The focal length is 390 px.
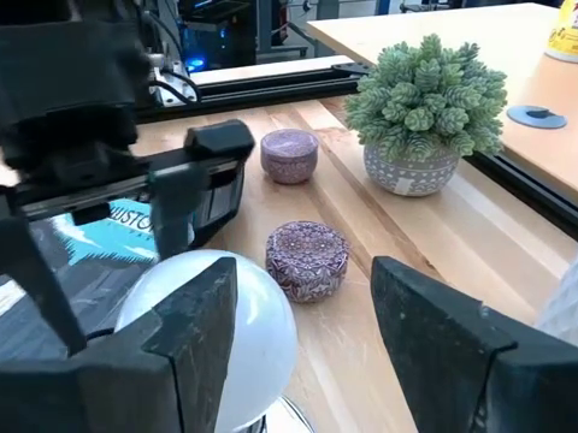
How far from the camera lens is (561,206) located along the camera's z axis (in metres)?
0.37

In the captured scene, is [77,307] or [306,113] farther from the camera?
[306,113]

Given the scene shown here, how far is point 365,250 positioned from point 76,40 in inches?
10.51

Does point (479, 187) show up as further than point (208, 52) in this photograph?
No

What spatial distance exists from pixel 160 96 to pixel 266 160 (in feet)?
0.73

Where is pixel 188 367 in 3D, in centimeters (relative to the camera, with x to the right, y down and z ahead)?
(-1.7, 2.5, 6.4)

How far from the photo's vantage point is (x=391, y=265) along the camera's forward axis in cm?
10.0

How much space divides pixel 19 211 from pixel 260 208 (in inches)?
9.49

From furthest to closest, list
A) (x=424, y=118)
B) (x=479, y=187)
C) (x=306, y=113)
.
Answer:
(x=306, y=113), (x=479, y=187), (x=424, y=118)

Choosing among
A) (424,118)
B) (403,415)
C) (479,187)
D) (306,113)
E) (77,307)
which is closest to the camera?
(403,415)

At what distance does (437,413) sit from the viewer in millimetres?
76

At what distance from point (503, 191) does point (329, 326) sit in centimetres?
25.7

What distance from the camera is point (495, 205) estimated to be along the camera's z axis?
397 millimetres

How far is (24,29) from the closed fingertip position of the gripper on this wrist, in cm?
13.2

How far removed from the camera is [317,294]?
0.28 meters

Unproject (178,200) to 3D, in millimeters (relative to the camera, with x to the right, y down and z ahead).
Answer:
(-56, -8, 196)

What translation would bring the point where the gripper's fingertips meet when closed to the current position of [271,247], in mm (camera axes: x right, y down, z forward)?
(-18, 5, 183)

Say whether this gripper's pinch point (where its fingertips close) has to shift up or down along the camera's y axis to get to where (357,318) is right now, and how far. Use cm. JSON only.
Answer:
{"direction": "down", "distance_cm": 5.6}

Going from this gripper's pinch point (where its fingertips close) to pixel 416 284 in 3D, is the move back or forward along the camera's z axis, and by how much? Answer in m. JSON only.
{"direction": "back", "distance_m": 0.023}

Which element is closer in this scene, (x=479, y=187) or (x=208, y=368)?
(x=208, y=368)

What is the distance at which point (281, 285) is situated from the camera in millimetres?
285

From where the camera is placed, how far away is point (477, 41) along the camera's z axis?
33.19 inches

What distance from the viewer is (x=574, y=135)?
0.52 metres

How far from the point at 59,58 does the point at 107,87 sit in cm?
1.9

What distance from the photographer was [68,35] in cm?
13.8

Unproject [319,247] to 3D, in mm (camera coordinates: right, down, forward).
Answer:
(22, 23, 291)

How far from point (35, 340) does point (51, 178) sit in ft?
0.44
